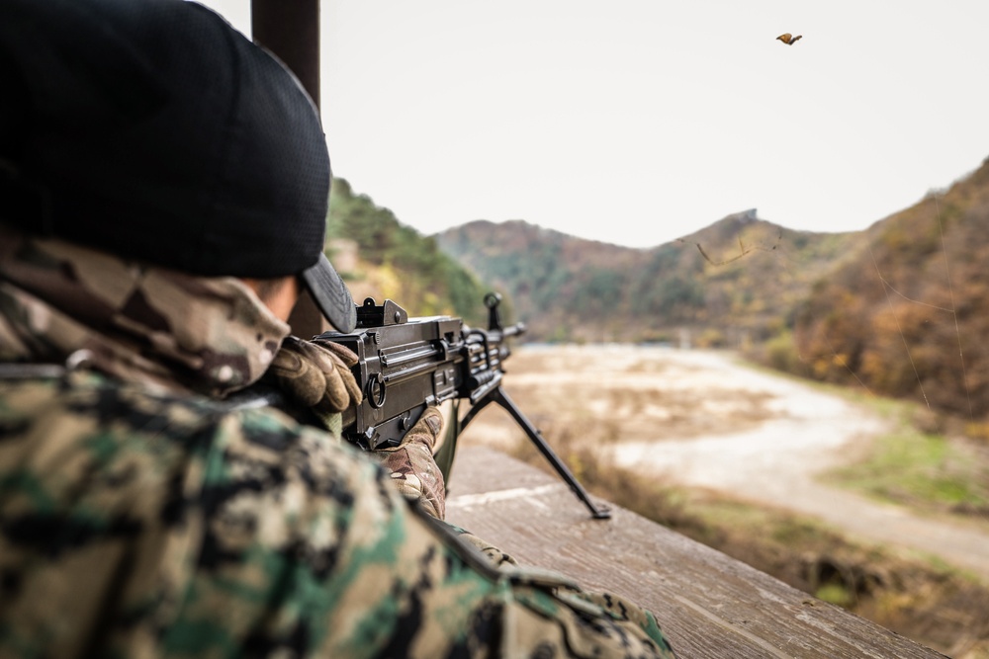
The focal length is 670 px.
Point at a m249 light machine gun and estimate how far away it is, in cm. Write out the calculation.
Position in the image: (432, 378)
Endpoints: (323, 333), (610, 513)
Size in the image = √((610 - 323)² + (513 - 333)²) = 339 px
Real size ≈ 48.8 cm
Depth = focal length · real size / size in the image = 670 · 48.8 / 339 = 96.4 cm
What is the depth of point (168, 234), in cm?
45.0
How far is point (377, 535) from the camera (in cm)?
41.9
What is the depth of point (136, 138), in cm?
44.1
